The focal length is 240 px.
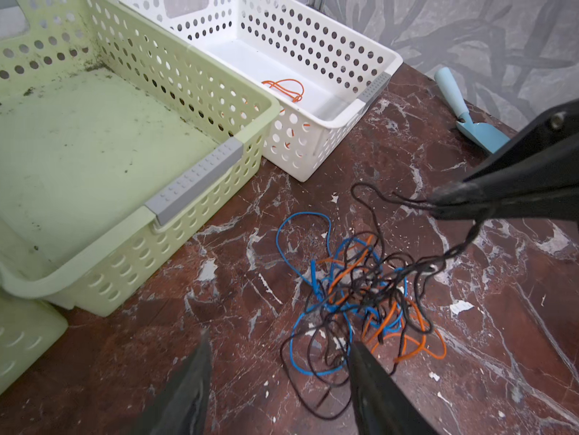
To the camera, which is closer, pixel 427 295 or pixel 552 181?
pixel 552 181

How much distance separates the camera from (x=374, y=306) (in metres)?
0.22

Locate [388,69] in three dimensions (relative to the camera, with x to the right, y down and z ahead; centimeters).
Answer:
(11.8, -16.6, 29.6)

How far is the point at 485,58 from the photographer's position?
501 millimetres

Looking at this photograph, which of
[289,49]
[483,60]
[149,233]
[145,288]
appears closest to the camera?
[149,233]

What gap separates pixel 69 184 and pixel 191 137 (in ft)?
0.41

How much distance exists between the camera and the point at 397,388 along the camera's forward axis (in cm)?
7.1

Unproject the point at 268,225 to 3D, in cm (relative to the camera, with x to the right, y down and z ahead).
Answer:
(-2.2, 0.8, 24.7)

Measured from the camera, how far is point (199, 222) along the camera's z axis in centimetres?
21.6

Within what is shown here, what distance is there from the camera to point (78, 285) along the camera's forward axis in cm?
12.8

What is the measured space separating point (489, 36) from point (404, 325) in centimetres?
56.8

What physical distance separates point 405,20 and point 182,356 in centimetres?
72.0

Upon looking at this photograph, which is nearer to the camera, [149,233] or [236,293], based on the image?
[149,233]

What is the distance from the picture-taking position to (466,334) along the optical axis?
0.23 metres

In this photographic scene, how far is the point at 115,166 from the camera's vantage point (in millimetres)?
240

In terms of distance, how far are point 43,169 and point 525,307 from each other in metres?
0.50

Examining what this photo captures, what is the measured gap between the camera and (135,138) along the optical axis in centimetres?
26.5

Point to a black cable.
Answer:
(459,247)
